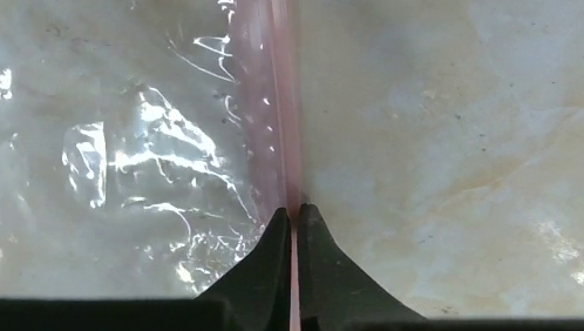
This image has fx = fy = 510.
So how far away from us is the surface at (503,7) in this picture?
About 0.122 m
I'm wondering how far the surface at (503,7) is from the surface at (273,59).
About 0.059 m
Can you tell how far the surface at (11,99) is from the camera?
About 0.146 m
